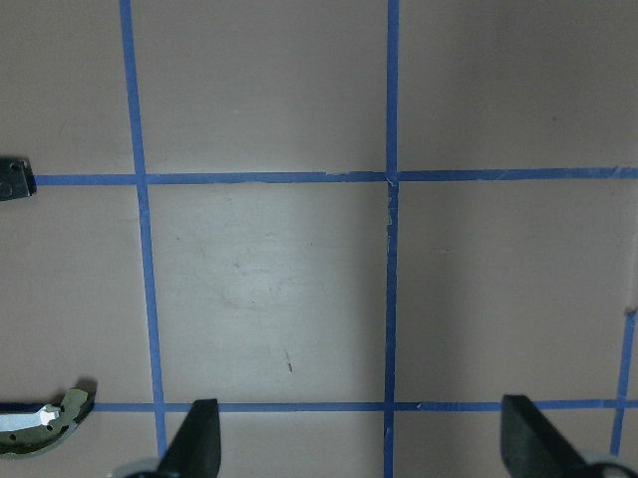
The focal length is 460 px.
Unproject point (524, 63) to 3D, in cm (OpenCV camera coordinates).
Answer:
(18.4, -16.1, 41.8)

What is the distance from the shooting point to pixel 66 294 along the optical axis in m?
0.464

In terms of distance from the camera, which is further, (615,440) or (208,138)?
(615,440)

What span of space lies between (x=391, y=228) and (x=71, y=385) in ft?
1.213

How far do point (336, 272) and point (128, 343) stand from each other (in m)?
0.226

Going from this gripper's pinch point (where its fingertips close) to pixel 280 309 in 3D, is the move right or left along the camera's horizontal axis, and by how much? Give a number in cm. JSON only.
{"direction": "left", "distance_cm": 5.4}

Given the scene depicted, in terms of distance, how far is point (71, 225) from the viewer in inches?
17.72

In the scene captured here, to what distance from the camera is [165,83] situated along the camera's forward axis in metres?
0.424

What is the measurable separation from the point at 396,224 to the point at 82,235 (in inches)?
12.07

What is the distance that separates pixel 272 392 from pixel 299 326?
0.079 meters

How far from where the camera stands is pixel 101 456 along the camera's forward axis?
49.9cm

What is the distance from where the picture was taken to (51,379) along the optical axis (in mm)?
482

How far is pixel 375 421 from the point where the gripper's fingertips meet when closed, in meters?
0.357

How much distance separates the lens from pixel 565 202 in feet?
1.451

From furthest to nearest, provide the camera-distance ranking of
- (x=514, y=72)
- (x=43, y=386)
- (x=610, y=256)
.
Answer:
(x=43, y=386) > (x=610, y=256) > (x=514, y=72)

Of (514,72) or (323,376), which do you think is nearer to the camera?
(514,72)

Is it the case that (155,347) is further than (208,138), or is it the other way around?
(155,347)

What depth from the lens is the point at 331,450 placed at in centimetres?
49.5

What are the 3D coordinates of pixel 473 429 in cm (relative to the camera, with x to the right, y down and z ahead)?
(16.0, 20.0, 48.9)

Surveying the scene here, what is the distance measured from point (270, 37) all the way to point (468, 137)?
7.98 inches

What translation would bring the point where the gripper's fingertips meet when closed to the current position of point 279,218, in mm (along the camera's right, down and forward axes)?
(-53, -79, 287)

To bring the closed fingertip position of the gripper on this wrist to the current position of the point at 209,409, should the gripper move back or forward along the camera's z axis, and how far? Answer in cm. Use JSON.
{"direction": "back", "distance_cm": 2.4}

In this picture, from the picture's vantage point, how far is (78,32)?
0.416 m

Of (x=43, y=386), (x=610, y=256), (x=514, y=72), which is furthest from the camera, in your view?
(x=43, y=386)

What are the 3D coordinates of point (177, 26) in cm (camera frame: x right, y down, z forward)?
(-12.9, -19.3, 41.5)

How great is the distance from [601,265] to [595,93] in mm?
165

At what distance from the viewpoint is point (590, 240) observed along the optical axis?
44.9cm
